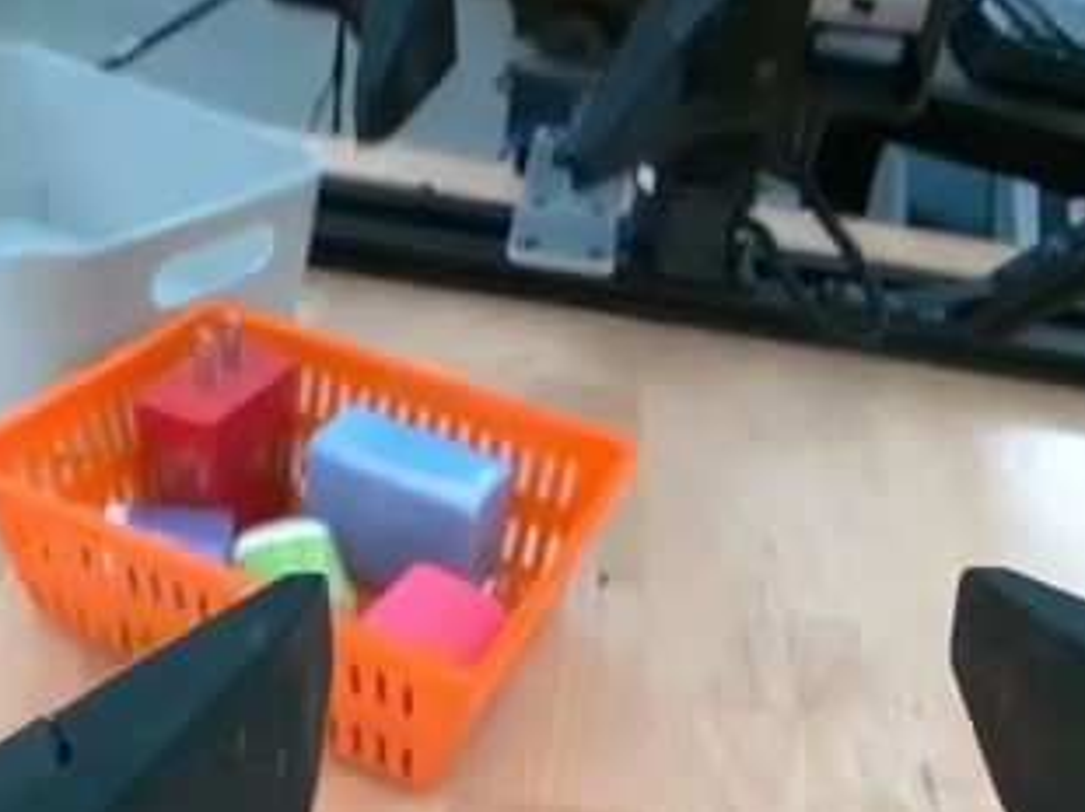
Given a maximum jaw aperture of 100 mm, is the red plug block @ x=218, y=404 narrow enough to be grasped between the jaws? Yes or no? Answer: Yes.
To land on the orange basket @ x=124, y=589, should the red plug block @ x=218, y=404 move up or down on screen? Answer: Down.
